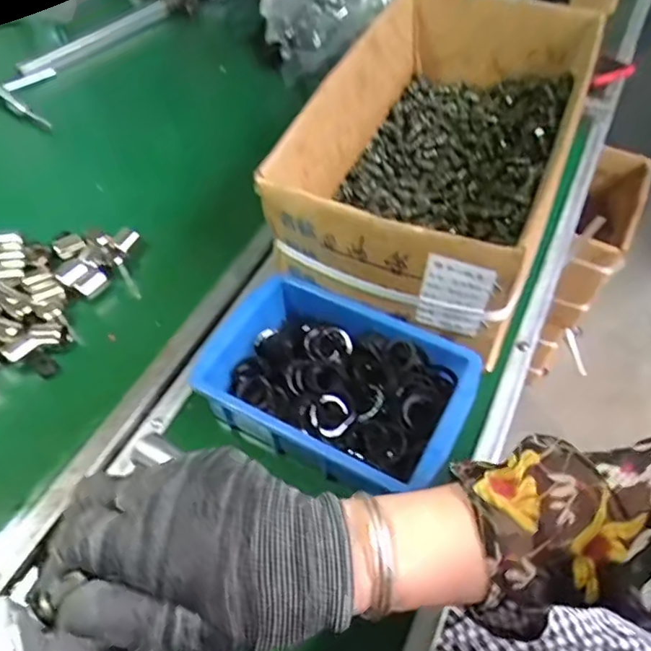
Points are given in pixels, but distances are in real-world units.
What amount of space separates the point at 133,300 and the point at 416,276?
299 millimetres

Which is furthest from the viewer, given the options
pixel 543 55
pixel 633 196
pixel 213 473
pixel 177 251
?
pixel 633 196

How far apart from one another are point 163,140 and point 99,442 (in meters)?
0.429

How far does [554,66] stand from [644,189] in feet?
1.659

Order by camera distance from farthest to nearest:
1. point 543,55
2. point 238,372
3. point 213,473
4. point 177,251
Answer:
point 543,55 → point 177,251 → point 238,372 → point 213,473

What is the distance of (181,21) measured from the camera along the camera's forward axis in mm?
899

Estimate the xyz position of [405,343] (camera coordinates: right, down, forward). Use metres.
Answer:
(0.067, 0.015, 0.476)

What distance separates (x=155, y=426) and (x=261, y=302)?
14.2cm

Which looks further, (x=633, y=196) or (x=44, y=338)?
(x=633, y=196)

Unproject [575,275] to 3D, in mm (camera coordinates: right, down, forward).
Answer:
(444, -89, 1006)

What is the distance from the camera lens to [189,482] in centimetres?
25.7

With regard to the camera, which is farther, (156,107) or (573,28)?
(156,107)

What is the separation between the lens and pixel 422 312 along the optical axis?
0.470 metres

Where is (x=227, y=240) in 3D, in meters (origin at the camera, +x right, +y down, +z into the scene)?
(-0.102, -0.088, 0.591)

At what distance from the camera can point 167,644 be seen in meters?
0.233

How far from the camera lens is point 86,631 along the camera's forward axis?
22.6 cm

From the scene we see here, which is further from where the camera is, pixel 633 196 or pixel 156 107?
pixel 633 196

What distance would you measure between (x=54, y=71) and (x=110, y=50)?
8.7cm

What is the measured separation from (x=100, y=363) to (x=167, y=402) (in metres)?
0.086

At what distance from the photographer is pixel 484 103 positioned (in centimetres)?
69.0

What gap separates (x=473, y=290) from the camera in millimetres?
428

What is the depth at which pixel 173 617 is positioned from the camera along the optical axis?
9.20 inches

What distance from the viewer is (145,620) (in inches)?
9.18
